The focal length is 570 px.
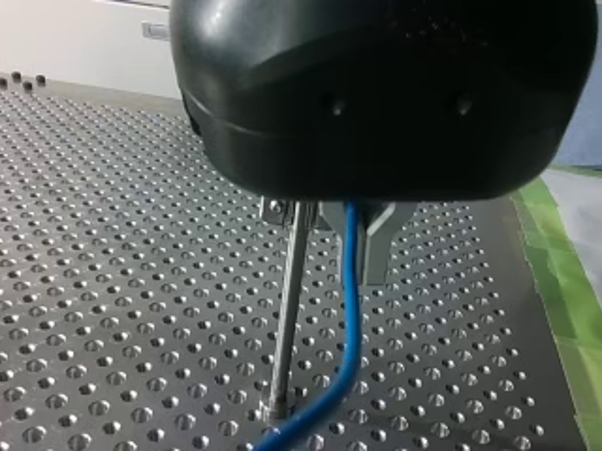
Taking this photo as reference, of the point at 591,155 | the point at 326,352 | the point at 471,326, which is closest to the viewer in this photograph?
the point at 326,352

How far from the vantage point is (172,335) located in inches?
12.42

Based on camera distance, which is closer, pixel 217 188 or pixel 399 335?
pixel 399 335

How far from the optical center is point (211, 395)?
0.914 ft

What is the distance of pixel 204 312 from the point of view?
335 millimetres

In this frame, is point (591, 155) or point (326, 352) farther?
point (591, 155)

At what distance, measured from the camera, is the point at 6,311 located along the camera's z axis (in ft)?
1.046

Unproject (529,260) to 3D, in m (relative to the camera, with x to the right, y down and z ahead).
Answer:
(0.177, 0.027, 0.436)

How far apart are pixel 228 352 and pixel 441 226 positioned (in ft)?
0.765

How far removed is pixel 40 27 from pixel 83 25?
0.090m

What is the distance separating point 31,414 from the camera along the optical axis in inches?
10.22

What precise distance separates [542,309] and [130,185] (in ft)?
1.077

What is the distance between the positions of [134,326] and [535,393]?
222 millimetres

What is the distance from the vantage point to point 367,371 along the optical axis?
305mm

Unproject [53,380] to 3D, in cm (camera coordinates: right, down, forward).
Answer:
(-11.9, 7.5, 27.9)

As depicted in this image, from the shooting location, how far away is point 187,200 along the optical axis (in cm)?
46.1

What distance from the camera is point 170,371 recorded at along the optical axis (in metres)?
0.290

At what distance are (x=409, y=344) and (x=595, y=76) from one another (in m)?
0.680

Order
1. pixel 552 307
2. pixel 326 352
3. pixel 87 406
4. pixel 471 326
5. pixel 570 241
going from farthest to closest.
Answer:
1. pixel 570 241
2. pixel 552 307
3. pixel 471 326
4. pixel 326 352
5. pixel 87 406

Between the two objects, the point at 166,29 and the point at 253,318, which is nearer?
the point at 253,318

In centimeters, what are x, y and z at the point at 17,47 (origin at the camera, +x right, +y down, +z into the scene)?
(-55.6, -34.9, 115.9)

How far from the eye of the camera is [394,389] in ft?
0.973

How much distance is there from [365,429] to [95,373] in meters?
0.135
